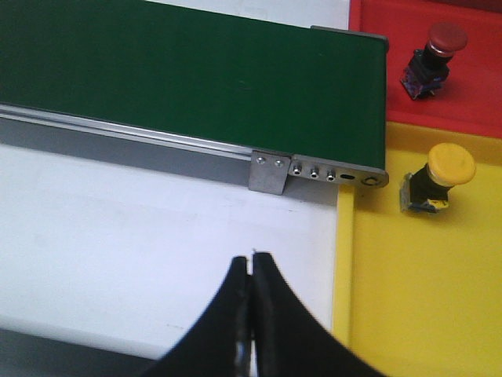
Sliding the red tray seen at (466, 106) over to the red button seen at (447, 35) would move it in the image in this vertical direction: up.
The way the yellow button seen at (452, 165) must go, vertically in the frame, to land at the red button seen at (447, 35) is up.
the way the red tray seen at (466, 106) has to move sideways to be horizontally centred in the shot: left.
The move from the yellow tray seen at (417, 310) to the red tray seen at (466, 106) in camera left/right, up/down and forward/back is 4 inches to the right, 8 inches up and 4 inches forward.
